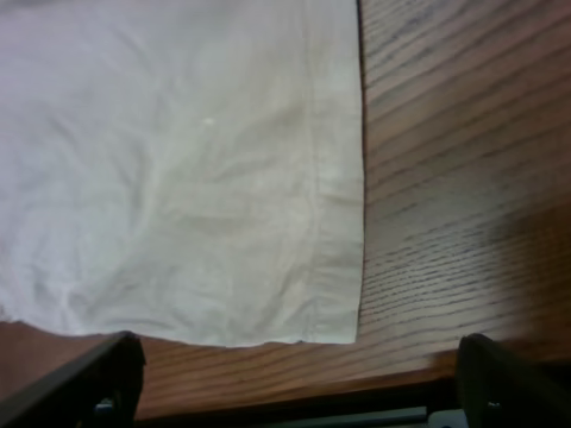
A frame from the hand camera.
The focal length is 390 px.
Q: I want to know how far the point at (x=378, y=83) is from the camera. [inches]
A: ~7.5 inches
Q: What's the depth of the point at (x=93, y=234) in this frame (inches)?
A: ~11.3 inches
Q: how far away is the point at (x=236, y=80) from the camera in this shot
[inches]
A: ~8.4 inches
